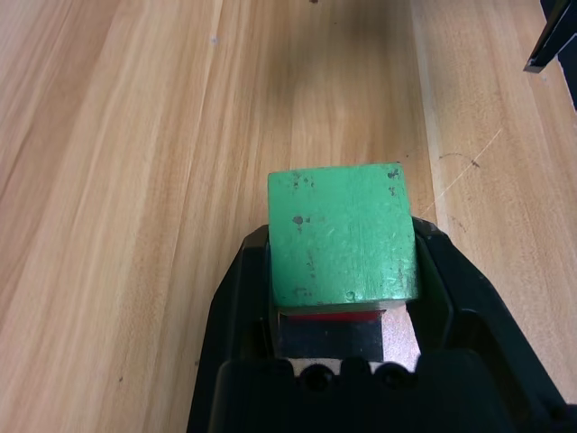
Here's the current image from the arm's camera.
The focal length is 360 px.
So how far is pixel column 142, row 379 from pixel column 552, row 298? Report lengths in millimetres. Just the number.
200
Is pixel column 355, row 27 less than 300 mm out from the lens?
yes
How far back from the lens is pixel column 142, row 379? Report lengths in millimetres. Just the number.
164
which is nearer, pixel column 160, row 399 or pixel column 212, row 348
pixel column 212, row 348
From pixel column 196, row 409, how far is pixel column 160, row 399? Report lengths in millimetres. Just the number.
112
When you look at this picture and think about how far things are from the camera, which would you say is nearer, pixel column 196, row 409 or pixel column 116, row 207?
pixel column 196, row 409
